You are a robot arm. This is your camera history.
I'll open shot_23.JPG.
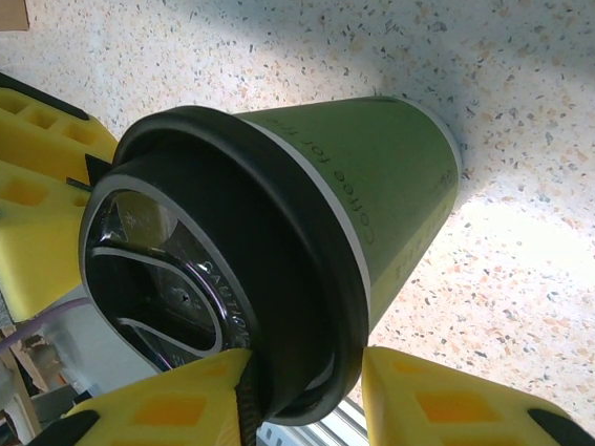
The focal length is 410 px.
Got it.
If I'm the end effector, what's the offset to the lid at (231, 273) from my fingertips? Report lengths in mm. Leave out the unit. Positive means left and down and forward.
15, -27, -3
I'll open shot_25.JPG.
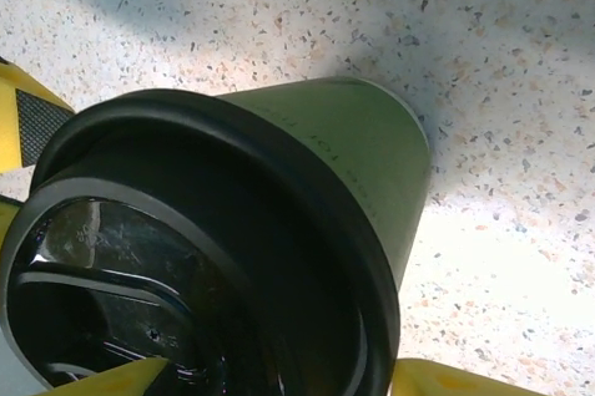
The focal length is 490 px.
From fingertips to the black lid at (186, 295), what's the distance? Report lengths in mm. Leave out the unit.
27
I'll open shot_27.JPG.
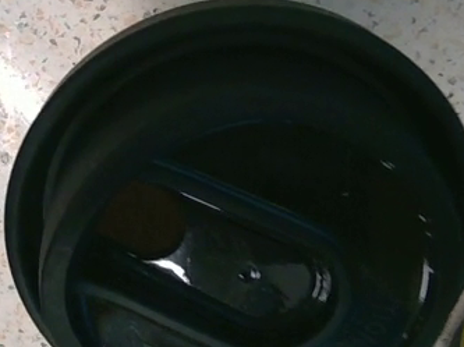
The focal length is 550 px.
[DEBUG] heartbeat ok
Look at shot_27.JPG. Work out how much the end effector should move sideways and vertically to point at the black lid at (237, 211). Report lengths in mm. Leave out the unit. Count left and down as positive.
-7, -21
